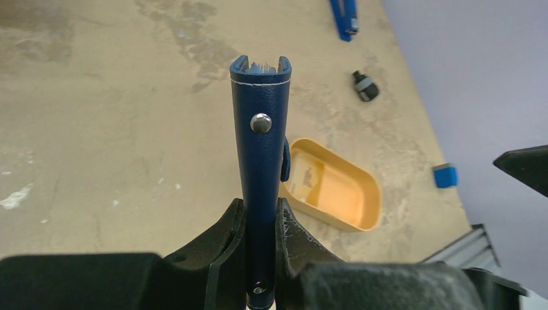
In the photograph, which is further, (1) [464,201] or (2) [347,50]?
(1) [464,201]

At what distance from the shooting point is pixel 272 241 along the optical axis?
10.9 centimetres

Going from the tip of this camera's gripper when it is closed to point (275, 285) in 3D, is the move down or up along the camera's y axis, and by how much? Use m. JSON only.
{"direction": "down", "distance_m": 0.023}

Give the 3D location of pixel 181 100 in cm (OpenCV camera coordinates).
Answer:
(-13.6, -8.1, 39.0)

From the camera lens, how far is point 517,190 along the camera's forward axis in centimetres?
58.7

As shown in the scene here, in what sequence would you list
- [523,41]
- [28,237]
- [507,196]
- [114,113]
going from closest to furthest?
[28,237], [114,113], [523,41], [507,196]

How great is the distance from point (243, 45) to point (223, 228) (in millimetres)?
437

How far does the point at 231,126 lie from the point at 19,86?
24.5 centimetres

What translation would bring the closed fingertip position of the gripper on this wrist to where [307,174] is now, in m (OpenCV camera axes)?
(0.054, 0.001, 0.294)

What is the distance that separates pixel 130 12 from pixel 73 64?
11.6 cm

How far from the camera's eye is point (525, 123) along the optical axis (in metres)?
0.563

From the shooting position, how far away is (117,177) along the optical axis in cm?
32.3

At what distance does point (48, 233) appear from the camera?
0.912 feet

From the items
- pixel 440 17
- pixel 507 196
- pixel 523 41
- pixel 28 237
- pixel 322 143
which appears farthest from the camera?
pixel 440 17

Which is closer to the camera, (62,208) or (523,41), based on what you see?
(62,208)

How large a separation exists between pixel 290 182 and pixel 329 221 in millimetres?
88

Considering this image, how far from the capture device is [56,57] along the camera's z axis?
0.329m

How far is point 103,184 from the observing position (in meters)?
0.314

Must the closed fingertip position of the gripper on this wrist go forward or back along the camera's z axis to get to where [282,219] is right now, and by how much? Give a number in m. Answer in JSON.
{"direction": "back", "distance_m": 0.040}

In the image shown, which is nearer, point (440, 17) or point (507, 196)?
point (507, 196)

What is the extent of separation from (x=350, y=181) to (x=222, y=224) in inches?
16.54

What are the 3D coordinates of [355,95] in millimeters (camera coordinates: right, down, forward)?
(161, -129, 579)

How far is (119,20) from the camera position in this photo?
0.380m

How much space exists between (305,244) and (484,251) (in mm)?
749

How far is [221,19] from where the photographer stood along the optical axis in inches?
18.41

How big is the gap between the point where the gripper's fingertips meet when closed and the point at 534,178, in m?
0.196

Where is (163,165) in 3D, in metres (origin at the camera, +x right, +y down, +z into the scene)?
(-0.146, 0.010, 0.352)
